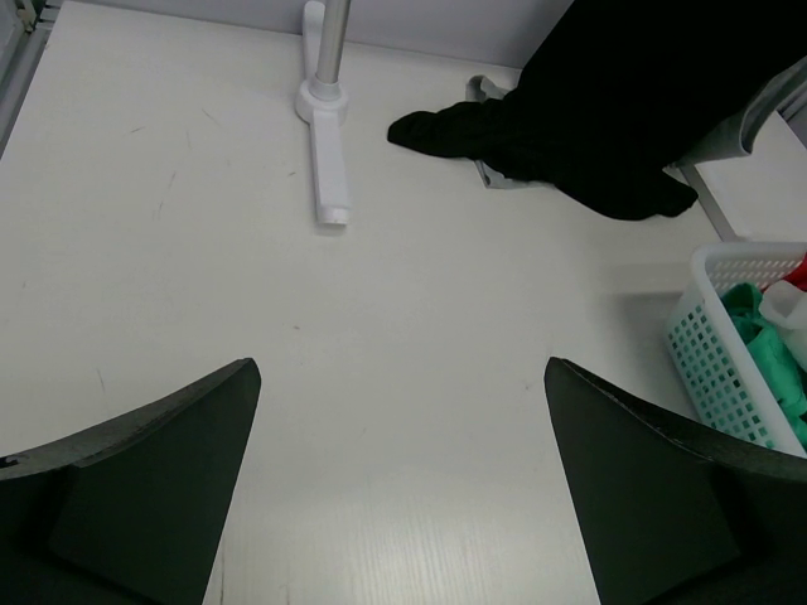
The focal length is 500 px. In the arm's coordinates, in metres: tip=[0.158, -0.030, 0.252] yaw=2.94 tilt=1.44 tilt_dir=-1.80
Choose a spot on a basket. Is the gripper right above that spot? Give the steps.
Basket: at (719, 340)
Spot straight below the gripper: (333, 512)
Error right in the image ≈ 0.301 m
Error up in the image ≈ 0.130 m
Image right, in the arm's axes = (cos(yaw), sin(yaw)) = (cos(2.94), sin(2.94)) = (-0.980, 0.200)
Image up, in the arm's axes = (-sin(yaw), cos(yaw)) = (-0.200, -0.980)
Move = error right × image right + error up × image up = 0.301 × (-0.980, 0.200) + 0.130 × (-0.200, -0.980) = (-0.321, -0.067) m
New position = tip + move = (0.158, -0.030) + (-0.321, -0.067) = (-0.163, -0.097) m
Length of the move = √((-0.321)² + (-0.067)²) = 0.328 m
Lined up (within 0.02 m)? 0.328 ≥ 0.02, so no
